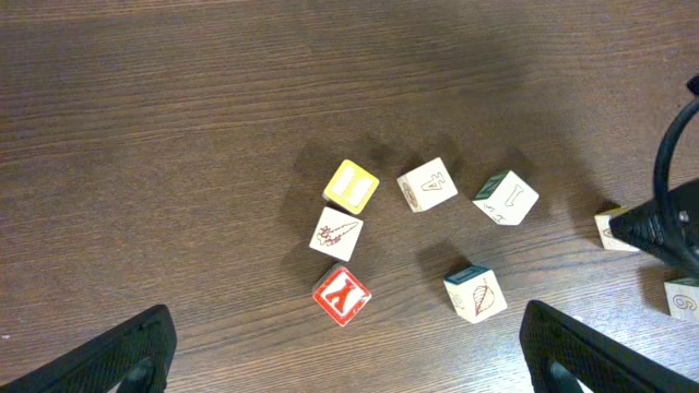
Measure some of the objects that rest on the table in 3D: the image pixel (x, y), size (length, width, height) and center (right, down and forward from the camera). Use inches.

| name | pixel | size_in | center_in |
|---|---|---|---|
| wooden toy block | [429, 185] | [1.3, 1.2, 1.2] | [2.2, -0.3, 10.8] |

